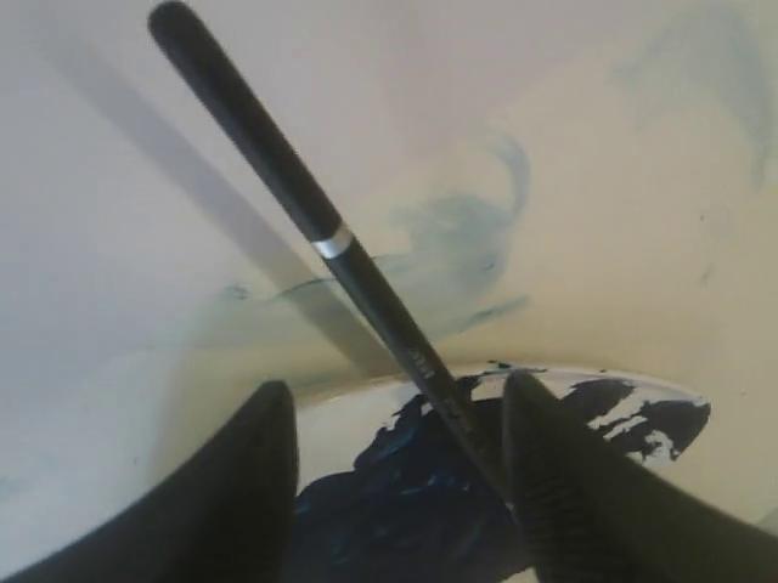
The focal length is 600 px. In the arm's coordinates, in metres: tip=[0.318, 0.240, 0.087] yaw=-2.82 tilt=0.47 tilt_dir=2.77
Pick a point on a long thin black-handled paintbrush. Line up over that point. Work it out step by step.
Long thin black-handled paintbrush: pixel (182, 35)
Spot straight below the gripper: (298, 233)
Error right in the picture ≈ -0.026 m
Error up in the picture ≈ 0.069 m
Picture right, in the arm's axes = (cos(yaw), sin(yaw)) = (cos(-2.82), sin(-2.82)) = (-0.949, -0.316)
Picture up, in the arm's axes = (-sin(yaw), cos(yaw)) = (0.316, -0.949)
Move = error right * picture right + error up * picture up = -0.026 * (-0.949, -0.316) + 0.069 * (0.316, -0.949) = (0.046, -0.057) m
Target = tip + move = (0.318, 0.240) + (0.046, -0.057) = (0.364, 0.183) m
Distance to move = sqrt(0.046^2 + (-0.057)^2) = 0.073 m
Lined up already (within 0.02 m)? 0.073 >= 0.02, so no
